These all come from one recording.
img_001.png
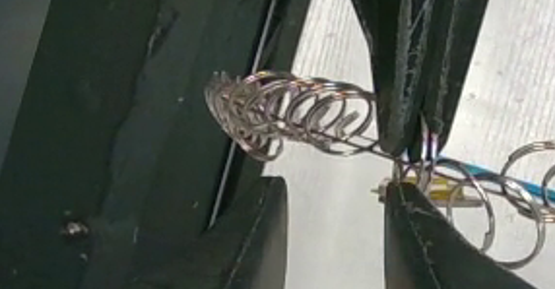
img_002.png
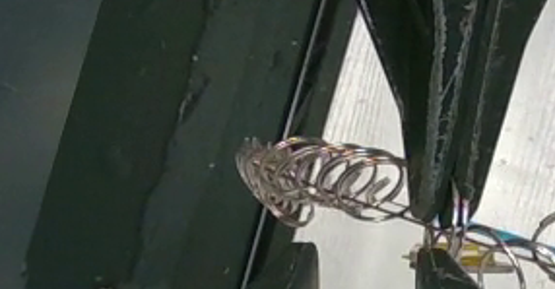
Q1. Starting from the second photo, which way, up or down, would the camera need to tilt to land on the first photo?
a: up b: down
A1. b

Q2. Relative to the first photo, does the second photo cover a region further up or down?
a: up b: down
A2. a

